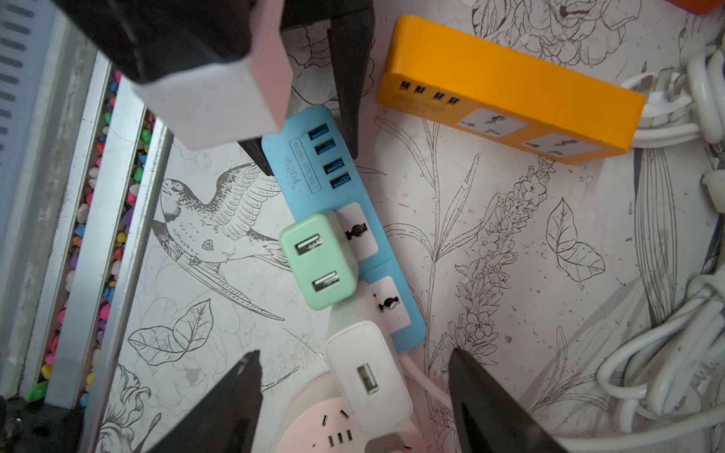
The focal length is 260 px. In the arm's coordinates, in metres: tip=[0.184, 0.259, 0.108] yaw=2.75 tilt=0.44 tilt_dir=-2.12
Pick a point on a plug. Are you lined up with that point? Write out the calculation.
Plug: at (320, 260)
Spot straight below the gripper: (354, 345)
Error right in the picture ~ -0.016 m
Error up in the picture ~ 0.033 m
Picture right, in the arm's axes = (cos(yaw), sin(yaw)) = (cos(2.75), sin(2.75)) = (-0.924, 0.382)
Picture up, in the arm's axes = (-sin(yaw), cos(yaw)) = (-0.382, -0.924)
Move = error right * picture right + error up * picture up = -0.016 * (-0.924, 0.382) + 0.033 * (-0.382, -0.924) = (0.002, -0.037) m
Goal = tip + move = (0.184, 0.259) + (0.002, -0.037) = (0.186, 0.222) m
Distance to move = sqrt(0.002**2 + (-0.037)**2) = 0.037 m
Lined up (within 0.02 m)? 0.037 >= 0.02, so no
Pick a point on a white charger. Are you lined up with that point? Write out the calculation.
White charger: at (368, 376)
Spot straight below the gripper: (354, 345)
Error right in the picture ~ 0.007 m
Error up in the picture ~ -0.013 m
Picture right, in the arm's axes = (cos(yaw), sin(yaw)) = (cos(2.75), sin(2.75)) = (-0.924, 0.382)
Picture up, in the arm's axes = (-sin(yaw), cos(yaw)) = (-0.382, -0.924)
Move = error right * picture right + error up * picture up = 0.007 * (-0.924, 0.382) + (-0.013) * (-0.382, -0.924) = (-0.002, 0.015) m
Goal = tip + move = (0.184, 0.259) + (-0.002, 0.015) = (0.182, 0.274) m
Distance to move = sqrt((-0.002)**2 + 0.015**2) = 0.015 m
Lined up (within 0.02 m)? 0.015 < 0.02, so yes
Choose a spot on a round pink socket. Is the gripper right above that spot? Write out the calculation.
Round pink socket: at (313, 427)
Spot straight below the gripper: (354, 345)
Error right in the picture ~ -0.022 m
Error up in the picture ~ -0.083 m
Picture right, in the arm's axes = (cos(yaw), sin(yaw)) = (cos(2.75), sin(2.75)) = (-0.924, 0.382)
Picture up, in the arm's axes = (-sin(yaw), cos(yaw)) = (-0.382, -0.924)
Move = error right * picture right + error up * picture up = -0.022 * (-0.924, 0.382) + (-0.083) * (-0.382, -0.924) = (0.052, 0.068) m
Goal = tip + move = (0.184, 0.259) + (0.052, 0.068) = (0.236, 0.327) m
Distance to move = sqrt(0.052**2 + 0.068**2) = 0.086 m
Lined up (within 0.02 m)? 0.086 >= 0.02, so no
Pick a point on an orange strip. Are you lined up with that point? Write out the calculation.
Orange strip: at (502, 86)
Spot straight below the gripper: (354, 345)
Error right in the picture ~ 0.086 m
Error up in the picture ~ 0.123 m
Picture right, in the arm's axes = (cos(yaw), sin(yaw)) = (cos(2.75), sin(2.75)) = (-0.924, 0.382)
Picture up, in the arm's axes = (-sin(yaw), cos(yaw)) = (-0.382, -0.924)
Move = error right * picture right + error up * picture up = 0.086 * (-0.924, 0.382) + 0.123 * (-0.382, -0.924) = (-0.126, -0.081) m
Goal = tip + move = (0.184, 0.259) + (-0.126, -0.081) = (0.058, 0.178) m
Distance to move = sqrt((-0.126)**2 + (-0.081)**2) = 0.150 m
Lined up (within 0.02 m)? 0.150 >= 0.02, so no
